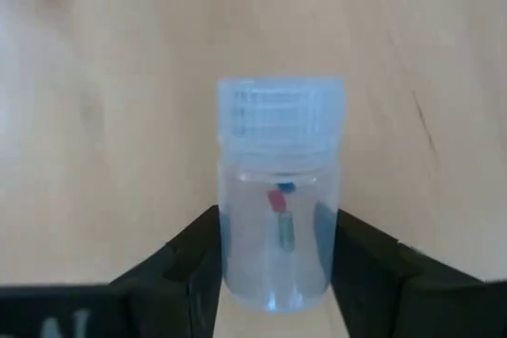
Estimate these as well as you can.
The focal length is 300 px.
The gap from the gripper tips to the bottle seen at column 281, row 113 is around 50 mm.
